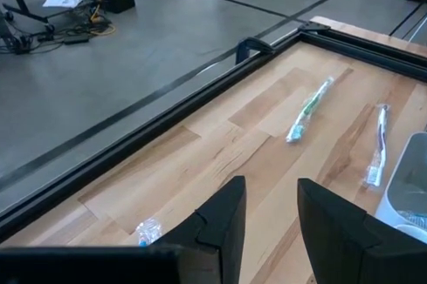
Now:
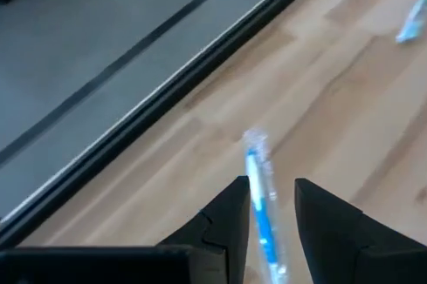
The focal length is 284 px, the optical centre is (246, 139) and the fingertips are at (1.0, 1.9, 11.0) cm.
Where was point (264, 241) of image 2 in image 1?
out of view
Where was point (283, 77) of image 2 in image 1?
[185, 171]
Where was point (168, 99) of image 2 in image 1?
[62, 190]
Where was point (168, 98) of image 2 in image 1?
[63, 187]
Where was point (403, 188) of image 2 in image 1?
[295, 274]
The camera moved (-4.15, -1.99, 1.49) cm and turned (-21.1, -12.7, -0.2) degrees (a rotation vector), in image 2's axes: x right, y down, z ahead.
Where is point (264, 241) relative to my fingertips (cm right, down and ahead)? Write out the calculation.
Same point in image 1: out of view, so can't triangulate
Depth ~ 26.9 cm
Right of the camera = (x - centre x) * depth / focal length = (264 - 246) * 26.9 / 284 = 1.7 cm
Down from the camera = (y - centre y) * depth / focal length = (241 - 139) * 26.9 / 284 = 9.7 cm
Offset = (right, down, depth) - fingertips = (1.7, 9.7, 26.9) - (1.0, 1.9, 11.0) = (0.7, 7.8, 15.9) cm
Would the fingertips close on that exact spot? no
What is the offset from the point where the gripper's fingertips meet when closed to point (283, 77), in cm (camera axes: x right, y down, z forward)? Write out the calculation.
Same point in image 1: (185, 171)
Lens distortion: small
Without the rotation = (185, 171) rotated by (21.1, 12.7, 0.2) degrees = (249, 65)
Shift in x = 249 - 283 = -34 px
Pixels from centre = 249 - 246 = 3 px
Depth = (focal length * move right - pixels from centre * move ahead) / shift = (284 * (-4.15) - 3 * 1.49) / (-34) = (-1178.6 - 4.47) / (-34) = -1183.07 / (-34) = 34.8 cm
Right of the camera = (x - centre x) * depth / focal length = (283 - 246) * 34.8 / 284 = 4.5 cm
Down from the camera = (y - centre y) * depth / focal length = (77 - 139) * 34.8 / 284 = -7.6 cm
Offset = (right, down, depth) - fingertips = (4.5, -7.6, 34.8) - (1.0, 1.9, 11.0) = (3.5, -9.5, 23.8) cm
Would the fingertips close on that exact spot? no
